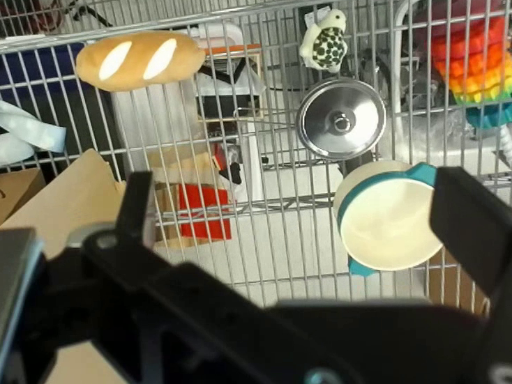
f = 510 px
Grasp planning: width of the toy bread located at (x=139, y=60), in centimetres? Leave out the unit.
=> 5.8
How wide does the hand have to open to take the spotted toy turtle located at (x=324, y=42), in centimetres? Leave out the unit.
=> 5.2
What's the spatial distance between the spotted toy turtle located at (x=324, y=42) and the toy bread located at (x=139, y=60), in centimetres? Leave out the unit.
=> 19.9
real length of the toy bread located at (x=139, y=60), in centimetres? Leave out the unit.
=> 14.2
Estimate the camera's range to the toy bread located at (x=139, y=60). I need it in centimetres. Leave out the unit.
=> 54.3
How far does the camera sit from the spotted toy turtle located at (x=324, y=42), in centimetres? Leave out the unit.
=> 55.3
